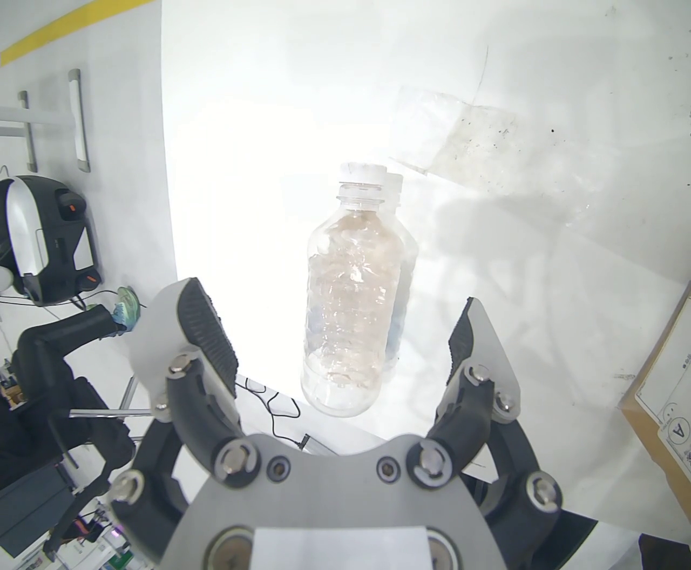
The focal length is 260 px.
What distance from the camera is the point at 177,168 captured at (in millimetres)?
259

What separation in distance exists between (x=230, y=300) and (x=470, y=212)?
0.249 meters

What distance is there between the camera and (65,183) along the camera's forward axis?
1413mm

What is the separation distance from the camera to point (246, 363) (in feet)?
1.039

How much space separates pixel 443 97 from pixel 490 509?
0.670 feet

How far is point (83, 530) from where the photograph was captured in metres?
3.486

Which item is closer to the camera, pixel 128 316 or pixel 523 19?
pixel 523 19

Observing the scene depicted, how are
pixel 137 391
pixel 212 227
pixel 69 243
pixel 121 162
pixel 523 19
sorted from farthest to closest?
pixel 137 391
pixel 69 243
pixel 121 162
pixel 212 227
pixel 523 19

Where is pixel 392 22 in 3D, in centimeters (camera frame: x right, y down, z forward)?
(3.5, -17.0, 15.5)

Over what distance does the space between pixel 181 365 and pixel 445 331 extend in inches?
7.29

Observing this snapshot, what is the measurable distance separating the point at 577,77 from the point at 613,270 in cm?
11.6

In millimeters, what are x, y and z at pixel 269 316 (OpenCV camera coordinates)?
(-73, 30, 274)

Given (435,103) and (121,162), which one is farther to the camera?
(121,162)

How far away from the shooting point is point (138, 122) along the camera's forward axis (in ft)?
3.392

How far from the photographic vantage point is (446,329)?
20.4 cm

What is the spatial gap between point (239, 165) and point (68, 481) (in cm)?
607.8

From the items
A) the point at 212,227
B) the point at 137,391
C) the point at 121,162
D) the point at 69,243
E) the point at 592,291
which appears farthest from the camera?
the point at 137,391

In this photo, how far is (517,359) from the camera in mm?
189

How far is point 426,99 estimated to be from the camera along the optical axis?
0.531 feet

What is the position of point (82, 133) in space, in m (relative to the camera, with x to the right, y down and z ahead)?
(-1.301, -0.789, 1.199)

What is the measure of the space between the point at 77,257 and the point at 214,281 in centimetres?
177.7

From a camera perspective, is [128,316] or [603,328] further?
[128,316]

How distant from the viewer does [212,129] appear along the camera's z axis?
0.750 ft
